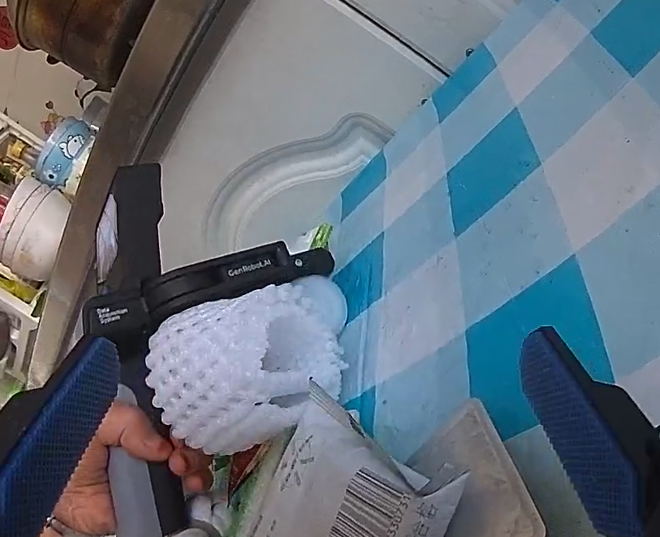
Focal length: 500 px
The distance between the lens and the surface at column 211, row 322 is 21cm.
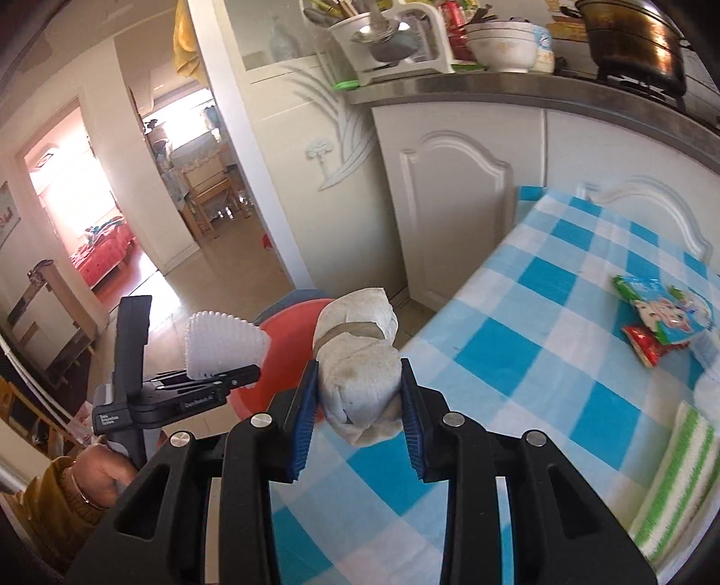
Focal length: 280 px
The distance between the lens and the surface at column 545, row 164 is 35cm.
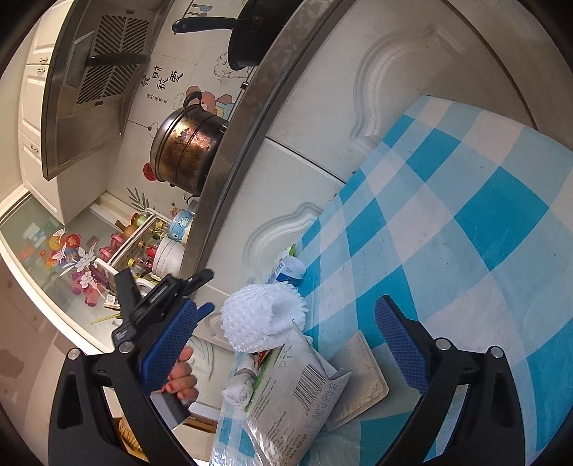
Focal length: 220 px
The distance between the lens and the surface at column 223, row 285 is 56cm.
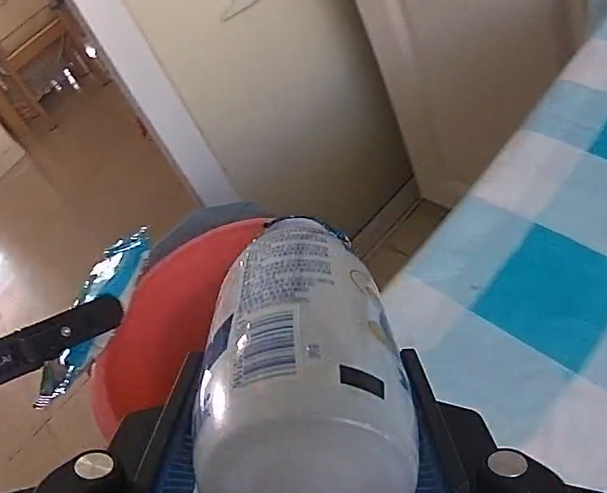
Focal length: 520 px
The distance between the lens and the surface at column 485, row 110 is 66cm.
